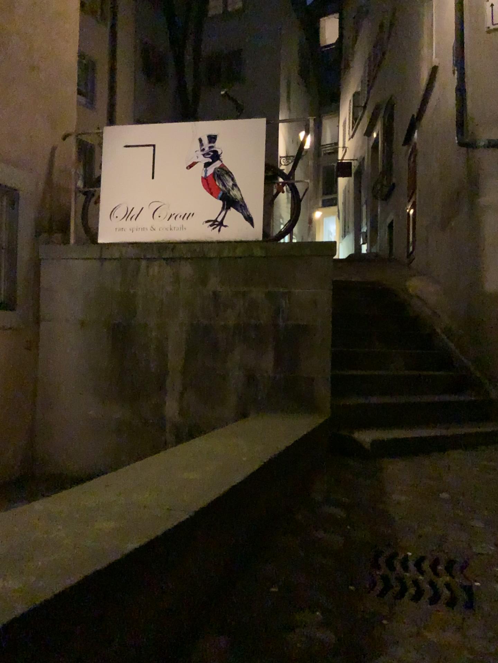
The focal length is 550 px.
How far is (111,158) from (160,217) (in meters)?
0.63

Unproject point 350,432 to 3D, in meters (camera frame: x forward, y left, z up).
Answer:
(3.75, -0.69, -0.74)

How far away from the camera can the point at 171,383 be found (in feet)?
13.0

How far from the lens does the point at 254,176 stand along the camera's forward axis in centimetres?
398

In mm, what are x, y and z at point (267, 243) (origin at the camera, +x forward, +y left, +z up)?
(3943, -137, 578)

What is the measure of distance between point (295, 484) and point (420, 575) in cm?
82

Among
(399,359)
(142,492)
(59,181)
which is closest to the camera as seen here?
(142,492)

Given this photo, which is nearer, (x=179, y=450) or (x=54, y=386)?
(x=179, y=450)

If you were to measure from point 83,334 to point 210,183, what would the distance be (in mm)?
1450

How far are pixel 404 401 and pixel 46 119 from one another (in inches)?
140

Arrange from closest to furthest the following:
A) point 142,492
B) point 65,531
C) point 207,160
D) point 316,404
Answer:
1. point 65,531
2. point 142,492
3. point 316,404
4. point 207,160

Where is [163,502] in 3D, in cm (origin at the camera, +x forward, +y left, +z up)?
(159, 24, -51)

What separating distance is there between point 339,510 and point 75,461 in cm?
221

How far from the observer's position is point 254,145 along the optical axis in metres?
3.99

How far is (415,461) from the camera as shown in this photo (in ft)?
11.2

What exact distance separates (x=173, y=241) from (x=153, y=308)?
516mm

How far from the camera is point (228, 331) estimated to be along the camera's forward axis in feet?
12.8

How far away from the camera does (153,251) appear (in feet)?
13.3

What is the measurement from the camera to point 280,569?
6.48 ft

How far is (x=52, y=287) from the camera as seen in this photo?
13.5 feet

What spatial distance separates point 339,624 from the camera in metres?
1.63

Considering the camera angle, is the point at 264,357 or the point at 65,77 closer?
the point at 264,357
